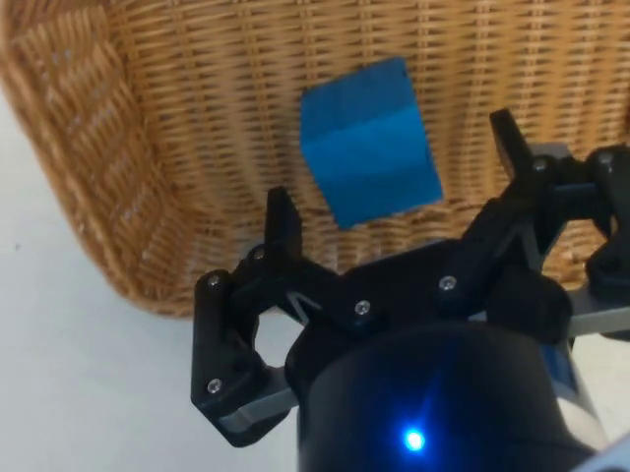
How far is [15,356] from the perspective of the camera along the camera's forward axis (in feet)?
1.453

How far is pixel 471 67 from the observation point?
0.276 metres

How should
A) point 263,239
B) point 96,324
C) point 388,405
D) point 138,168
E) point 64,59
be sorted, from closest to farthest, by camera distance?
1. point 388,405
2. point 64,59
3. point 138,168
4. point 263,239
5. point 96,324

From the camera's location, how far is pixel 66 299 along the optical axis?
0.403 meters

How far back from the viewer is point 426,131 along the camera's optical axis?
0.976 ft

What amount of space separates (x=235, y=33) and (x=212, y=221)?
10.9cm

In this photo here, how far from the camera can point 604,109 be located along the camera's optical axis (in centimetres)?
29.1

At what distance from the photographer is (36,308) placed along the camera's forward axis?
409 mm

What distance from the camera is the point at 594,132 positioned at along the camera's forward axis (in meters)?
0.299

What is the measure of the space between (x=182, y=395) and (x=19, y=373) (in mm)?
122

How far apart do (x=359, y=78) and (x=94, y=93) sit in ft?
0.384

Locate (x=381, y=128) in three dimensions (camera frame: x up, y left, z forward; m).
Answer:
(0.047, -0.026, 0.237)

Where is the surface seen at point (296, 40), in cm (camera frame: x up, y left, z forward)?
(9.2, 0.9, 26.8)

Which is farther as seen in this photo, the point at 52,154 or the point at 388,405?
the point at 52,154

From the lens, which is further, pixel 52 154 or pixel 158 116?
pixel 158 116

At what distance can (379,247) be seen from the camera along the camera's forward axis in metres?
0.322

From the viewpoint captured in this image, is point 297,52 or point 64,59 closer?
point 64,59

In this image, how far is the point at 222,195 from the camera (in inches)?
12.79

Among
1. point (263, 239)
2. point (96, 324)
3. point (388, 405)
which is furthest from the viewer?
point (96, 324)

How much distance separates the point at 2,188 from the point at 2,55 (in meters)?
0.147

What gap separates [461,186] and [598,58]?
0.284 ft

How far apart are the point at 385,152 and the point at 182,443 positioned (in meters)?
0.372

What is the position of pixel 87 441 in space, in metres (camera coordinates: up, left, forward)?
(-0.166, 0.196, 0.516)
